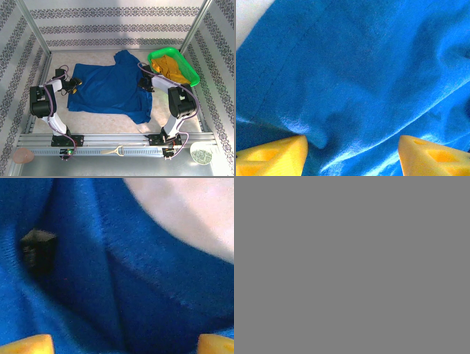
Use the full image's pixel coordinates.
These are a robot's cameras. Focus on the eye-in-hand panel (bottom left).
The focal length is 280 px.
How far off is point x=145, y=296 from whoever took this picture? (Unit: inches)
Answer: 4.5 in.
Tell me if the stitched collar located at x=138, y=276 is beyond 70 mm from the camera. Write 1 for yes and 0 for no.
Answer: 1
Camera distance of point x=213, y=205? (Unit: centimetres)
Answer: 10.4 cm.
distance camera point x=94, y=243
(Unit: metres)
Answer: 0.112 m.
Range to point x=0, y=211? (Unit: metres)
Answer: 0.104 m.
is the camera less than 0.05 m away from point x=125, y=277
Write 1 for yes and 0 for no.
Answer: 0
